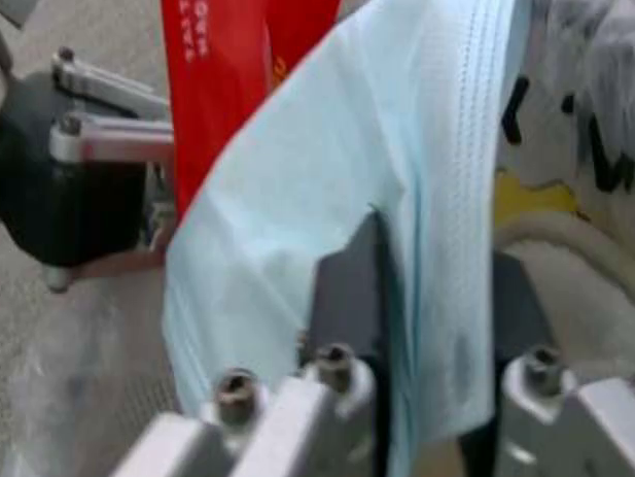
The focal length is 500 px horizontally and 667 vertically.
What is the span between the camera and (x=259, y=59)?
14.5cm

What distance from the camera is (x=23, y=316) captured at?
0.753 meters

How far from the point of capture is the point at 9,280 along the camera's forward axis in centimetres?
80.9

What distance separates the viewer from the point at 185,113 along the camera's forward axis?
15.4 cm

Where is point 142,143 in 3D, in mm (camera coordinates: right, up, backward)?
(-57, 23, -171)

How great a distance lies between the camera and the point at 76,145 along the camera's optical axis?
15.7 centimetres

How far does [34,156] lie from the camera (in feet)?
0.516

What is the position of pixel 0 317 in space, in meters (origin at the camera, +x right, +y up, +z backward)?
(-0.457, -0.087, -0.774)

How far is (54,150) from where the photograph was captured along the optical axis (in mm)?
155

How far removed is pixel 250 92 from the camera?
145mm

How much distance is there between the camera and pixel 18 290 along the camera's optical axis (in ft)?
2.590

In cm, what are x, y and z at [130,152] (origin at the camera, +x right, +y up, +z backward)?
(-6.0, 2.1, -16.9)
